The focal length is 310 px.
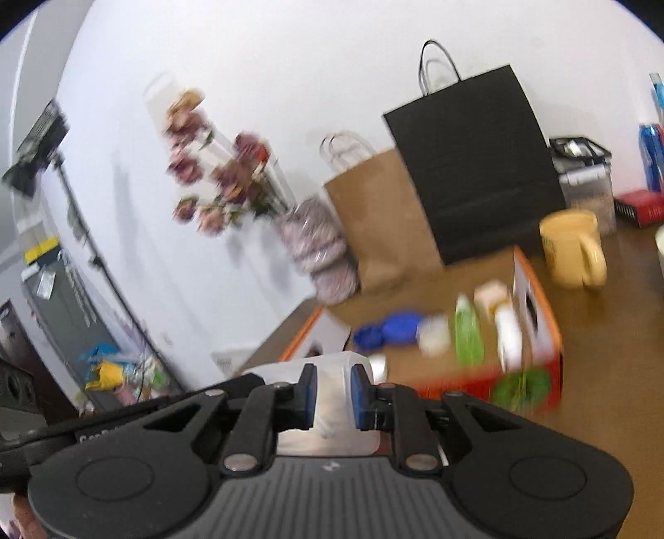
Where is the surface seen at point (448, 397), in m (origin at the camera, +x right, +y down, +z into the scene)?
(0.035, 0.030, 0.086)

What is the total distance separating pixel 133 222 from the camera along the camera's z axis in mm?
1171

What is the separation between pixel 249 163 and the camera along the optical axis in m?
0.54

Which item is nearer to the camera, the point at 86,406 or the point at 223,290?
the point at 223,290

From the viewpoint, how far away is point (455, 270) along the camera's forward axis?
0.42 metres

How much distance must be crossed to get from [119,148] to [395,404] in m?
1.45

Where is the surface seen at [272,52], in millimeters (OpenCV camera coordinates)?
(-147, -593, 554)

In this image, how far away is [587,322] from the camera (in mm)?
269

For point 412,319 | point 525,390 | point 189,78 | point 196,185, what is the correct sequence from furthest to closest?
point 196,185, point 189,78, point 412,319, point 525,390

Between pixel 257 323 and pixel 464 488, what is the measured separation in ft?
3.62

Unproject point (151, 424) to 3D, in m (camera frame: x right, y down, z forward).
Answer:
(-0.049, 0.034, 0.068)

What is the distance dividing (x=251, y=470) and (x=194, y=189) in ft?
3.37

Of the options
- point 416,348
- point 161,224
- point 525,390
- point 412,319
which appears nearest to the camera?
point 525,390

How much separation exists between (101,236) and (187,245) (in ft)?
2.96

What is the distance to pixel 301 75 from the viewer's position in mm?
567

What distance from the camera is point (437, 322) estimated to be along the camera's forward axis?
401 millimetres

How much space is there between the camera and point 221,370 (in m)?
1.44

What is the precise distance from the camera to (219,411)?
0.08 meters

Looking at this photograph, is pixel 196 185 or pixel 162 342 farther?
pixel 162 342

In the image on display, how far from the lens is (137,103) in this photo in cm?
79.7

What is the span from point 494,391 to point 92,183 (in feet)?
6.13

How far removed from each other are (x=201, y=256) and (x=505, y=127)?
3.350ft

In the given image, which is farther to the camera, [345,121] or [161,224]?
[161,224]
